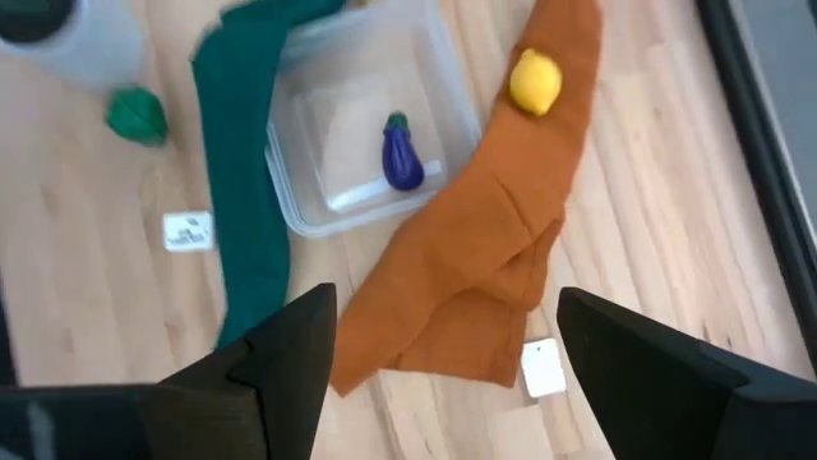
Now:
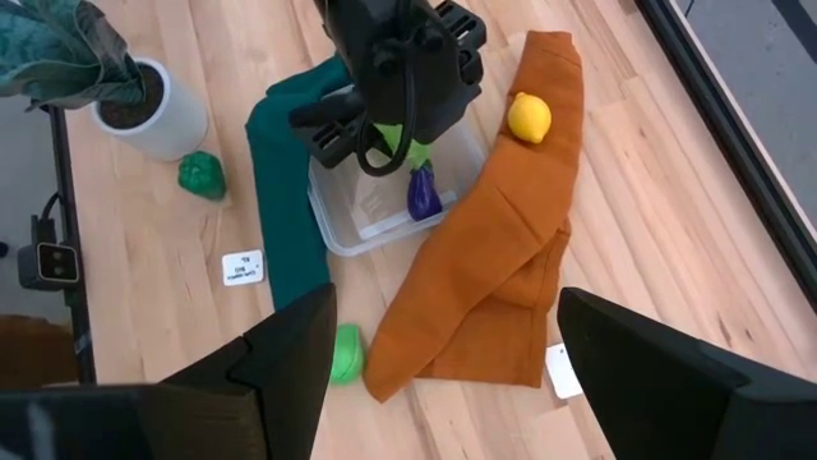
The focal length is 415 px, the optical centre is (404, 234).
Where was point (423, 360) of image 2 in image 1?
[391, 352]
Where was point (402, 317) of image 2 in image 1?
[370, 305]
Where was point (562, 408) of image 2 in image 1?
[531, 406]
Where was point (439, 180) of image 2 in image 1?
[421, 144]
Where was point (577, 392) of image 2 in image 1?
[550, 391]
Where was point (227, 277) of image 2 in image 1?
[169, 241]
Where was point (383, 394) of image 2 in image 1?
[345, 386]
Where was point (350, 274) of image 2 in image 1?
[313, 248]
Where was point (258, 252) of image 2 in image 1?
[206, 214]
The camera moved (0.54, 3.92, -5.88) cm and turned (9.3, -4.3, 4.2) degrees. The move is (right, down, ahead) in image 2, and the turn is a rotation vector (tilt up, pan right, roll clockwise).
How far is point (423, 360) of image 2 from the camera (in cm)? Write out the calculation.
In image 1: (391, 352)
Lens distortion: small
Without the rotation = (391, 352) rotated by (-9.3, 4.3, -4.2) degrees = (434, 429)
Shift in y = 429 − 360 = 69 px
Pixels from centre = 429 − 234 = 195 px
Depth = (focal length × move down − pixels from centre × move ahead) / shift = (415 × 3.92 − 195 × (-5.88)) / 69 = (1626.8 − (-1146.6)) / 69 = 2773.4 / 69 = 40.2 cm
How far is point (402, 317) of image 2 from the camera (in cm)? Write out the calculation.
In image 1: (370, 305)
Lens distortion: small
Without the rotation = (370, 305) rotated by (-9.3, 4.3, -4.2) degrees = (409, 378)
Shift in y = 378 − 317 = 61 px
Pixels from centre = 378 − 234 = 144 px
Depth = (focal length × move down − pixels from centre × move ahead) / shift = (415 × 3.92 − 144 × (-5.88)) / 61 = (1626.8 − (-846.72)) / 61 = 2473.52 / 61 = 40.5 cm
